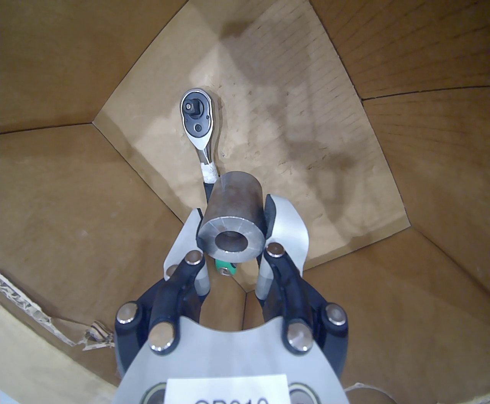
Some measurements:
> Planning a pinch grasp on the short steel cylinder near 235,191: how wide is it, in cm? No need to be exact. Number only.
4
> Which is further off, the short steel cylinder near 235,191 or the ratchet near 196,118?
ratchet
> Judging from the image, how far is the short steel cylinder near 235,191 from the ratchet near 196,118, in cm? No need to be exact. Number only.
8
